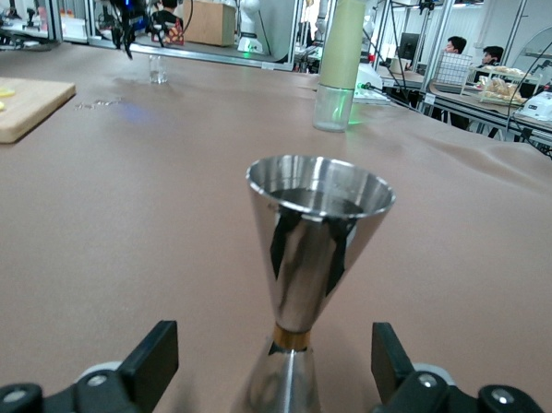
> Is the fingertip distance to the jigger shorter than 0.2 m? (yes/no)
yes
